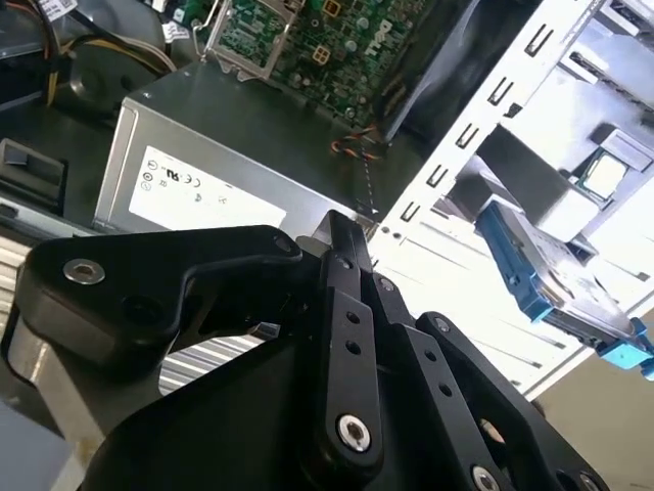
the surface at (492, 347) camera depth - 494 millimetres
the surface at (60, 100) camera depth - 331 millimetres
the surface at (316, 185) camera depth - 220 millimetres
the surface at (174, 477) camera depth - 52 millimetres
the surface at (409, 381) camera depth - 85 millimetres
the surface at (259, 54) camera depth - 308 millimetres
